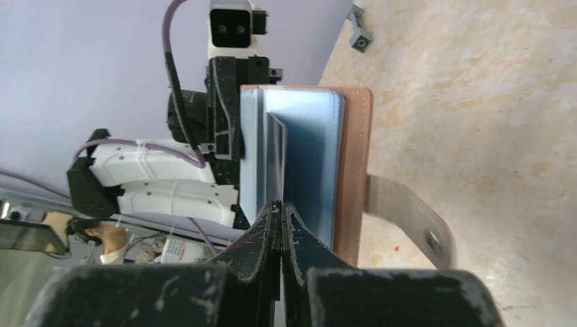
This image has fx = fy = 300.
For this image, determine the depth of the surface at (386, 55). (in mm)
518
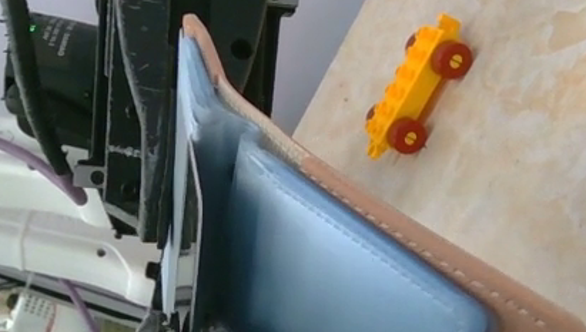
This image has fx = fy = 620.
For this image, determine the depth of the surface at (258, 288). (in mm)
128
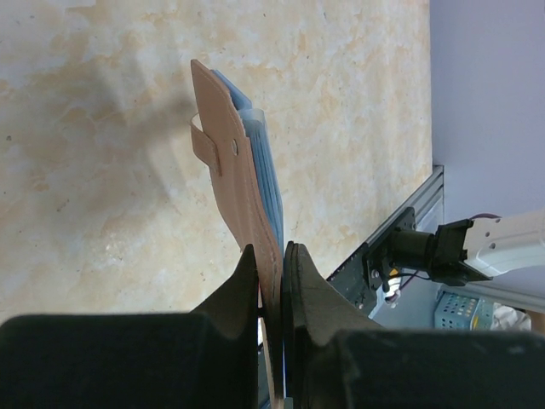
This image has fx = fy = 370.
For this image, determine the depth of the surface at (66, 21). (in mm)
206
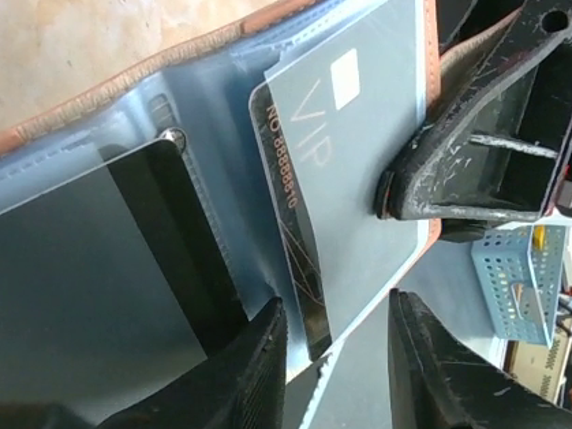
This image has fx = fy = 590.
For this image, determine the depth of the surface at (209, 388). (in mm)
87
